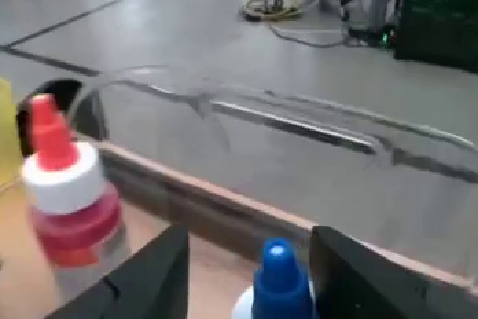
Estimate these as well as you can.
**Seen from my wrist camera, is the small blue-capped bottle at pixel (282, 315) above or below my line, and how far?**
0.007 m down.

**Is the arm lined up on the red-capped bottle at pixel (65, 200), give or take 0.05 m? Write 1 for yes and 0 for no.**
0

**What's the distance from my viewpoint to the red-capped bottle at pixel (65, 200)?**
0.160 m.

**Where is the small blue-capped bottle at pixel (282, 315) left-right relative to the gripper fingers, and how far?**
0.005 m to the right.

